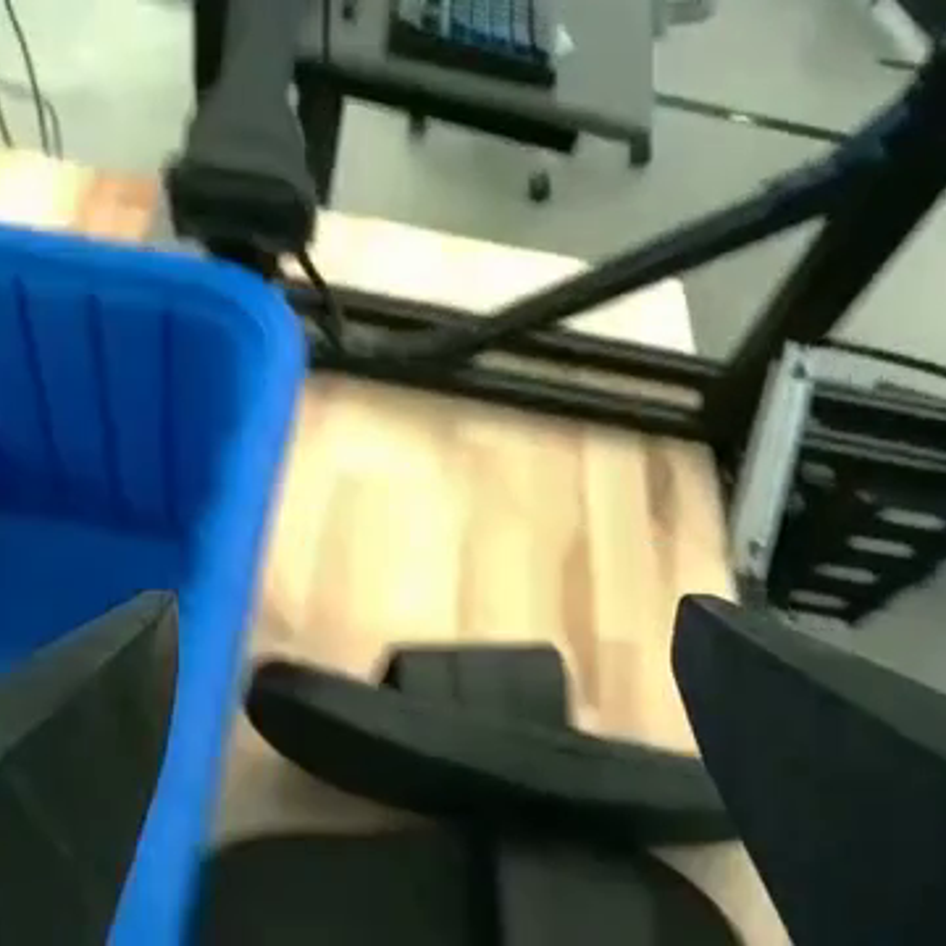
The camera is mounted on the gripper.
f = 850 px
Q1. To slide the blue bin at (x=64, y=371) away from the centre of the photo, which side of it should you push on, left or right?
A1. right

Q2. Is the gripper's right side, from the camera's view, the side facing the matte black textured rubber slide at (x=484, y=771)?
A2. yes

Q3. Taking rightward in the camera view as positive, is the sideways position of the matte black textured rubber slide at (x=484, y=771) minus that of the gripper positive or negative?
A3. positive

